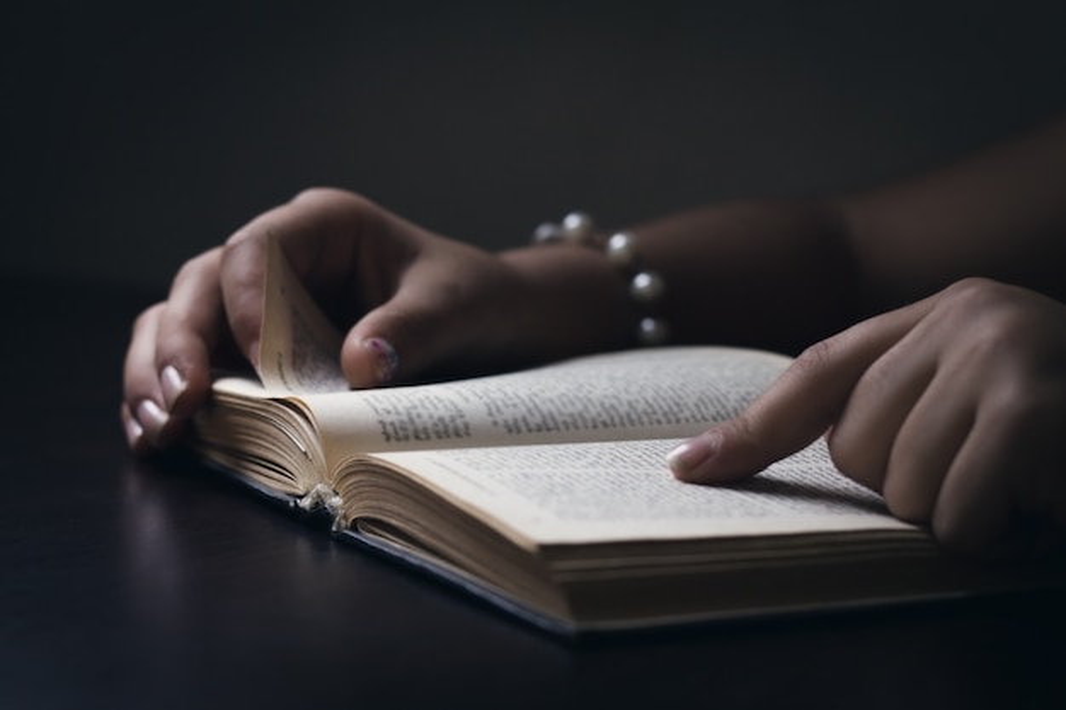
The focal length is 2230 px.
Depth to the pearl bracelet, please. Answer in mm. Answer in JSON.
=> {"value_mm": 832}
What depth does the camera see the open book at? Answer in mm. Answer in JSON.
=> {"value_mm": 509}
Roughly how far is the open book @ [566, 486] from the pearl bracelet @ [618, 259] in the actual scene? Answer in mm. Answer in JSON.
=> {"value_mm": 330}
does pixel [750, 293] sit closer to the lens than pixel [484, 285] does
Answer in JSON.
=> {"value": false}
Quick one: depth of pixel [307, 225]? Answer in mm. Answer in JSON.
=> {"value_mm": 710}
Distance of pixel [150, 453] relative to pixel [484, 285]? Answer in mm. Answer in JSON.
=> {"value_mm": 128}
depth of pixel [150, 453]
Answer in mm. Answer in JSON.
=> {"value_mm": 677}
